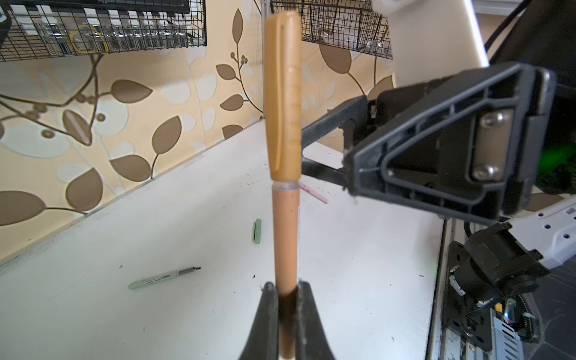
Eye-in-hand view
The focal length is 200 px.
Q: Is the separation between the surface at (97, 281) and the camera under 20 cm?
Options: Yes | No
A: No
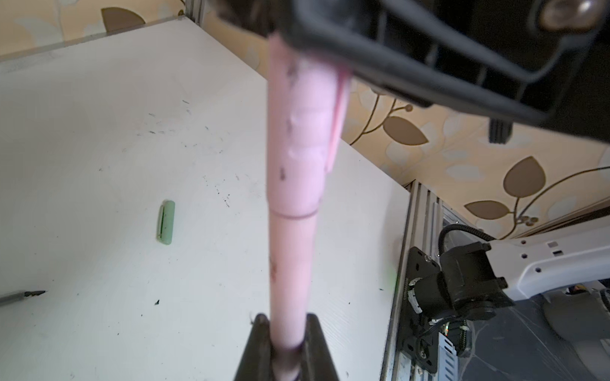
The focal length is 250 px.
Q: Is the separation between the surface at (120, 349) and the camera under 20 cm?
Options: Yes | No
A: No
